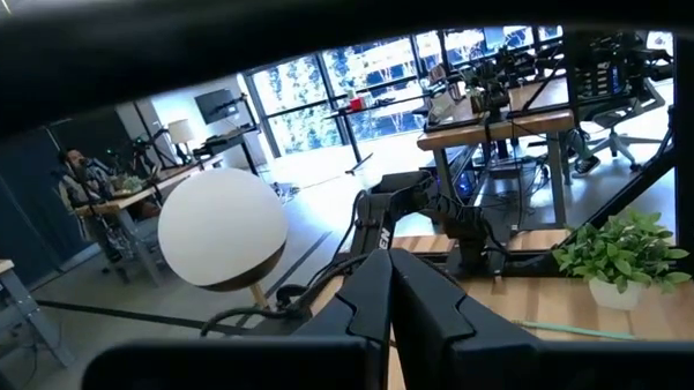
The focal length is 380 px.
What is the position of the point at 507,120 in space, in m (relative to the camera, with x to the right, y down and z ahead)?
(0.810, -0.376, 1.868)

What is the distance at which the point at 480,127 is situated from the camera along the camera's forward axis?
1911 mm

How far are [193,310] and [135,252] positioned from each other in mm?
1020

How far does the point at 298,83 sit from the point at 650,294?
4734mm

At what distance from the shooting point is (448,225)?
28.07 inches

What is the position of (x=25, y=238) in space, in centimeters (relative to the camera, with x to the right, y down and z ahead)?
(-339.4, 45.9, 399.3)

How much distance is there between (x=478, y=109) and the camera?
216.8 cm

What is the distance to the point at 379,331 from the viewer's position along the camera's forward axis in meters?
0.061

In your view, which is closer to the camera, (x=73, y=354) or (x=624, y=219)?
(x=624, y=219)

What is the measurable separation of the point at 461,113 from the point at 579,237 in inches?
67.65

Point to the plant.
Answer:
(626, 256)

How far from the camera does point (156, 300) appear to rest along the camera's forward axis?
3157mm

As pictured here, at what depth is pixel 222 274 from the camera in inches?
21.66

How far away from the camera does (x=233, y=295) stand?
2.816 m

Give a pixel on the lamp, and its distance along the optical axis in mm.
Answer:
(222,232), 562 mm

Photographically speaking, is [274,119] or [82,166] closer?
[82,166]

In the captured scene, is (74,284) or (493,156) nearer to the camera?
(493,156)

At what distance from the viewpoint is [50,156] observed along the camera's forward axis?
165.73 inches

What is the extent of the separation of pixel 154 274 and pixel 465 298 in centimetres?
383.9
